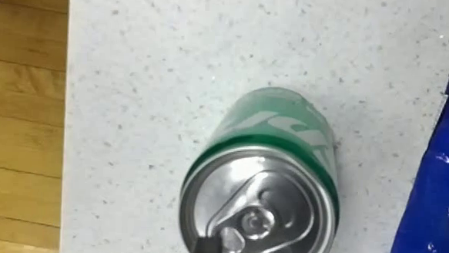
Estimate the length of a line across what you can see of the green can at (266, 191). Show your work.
Actual size ≈ 5.3 cm
Endpoints: (204, 150), (334, 236)
Size in pixels = √((334 - 204)² + (236 - 150)²) = 156 px
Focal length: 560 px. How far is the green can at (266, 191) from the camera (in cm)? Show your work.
Distance from the camera = focal length × actual size / size in pixels = 560 × 5.3 / 156 = 19.0 cm
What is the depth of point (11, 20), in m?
1.148
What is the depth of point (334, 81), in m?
0.277
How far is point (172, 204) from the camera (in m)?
0.305
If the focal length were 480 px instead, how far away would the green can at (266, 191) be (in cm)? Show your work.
Distance from the camera = focal length × actual size / size in pixels = 480 × 5.3 / 156 = 16.3 cm
